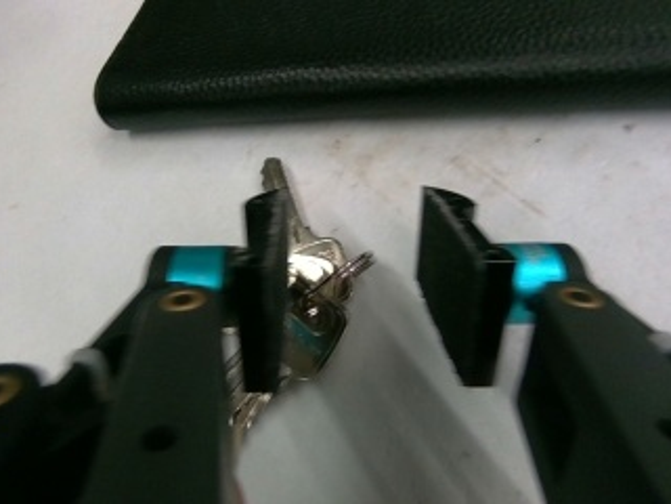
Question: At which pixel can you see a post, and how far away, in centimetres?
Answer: No post visible.

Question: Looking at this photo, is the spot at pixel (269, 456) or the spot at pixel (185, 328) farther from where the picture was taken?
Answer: spot at pixel (269, 456)

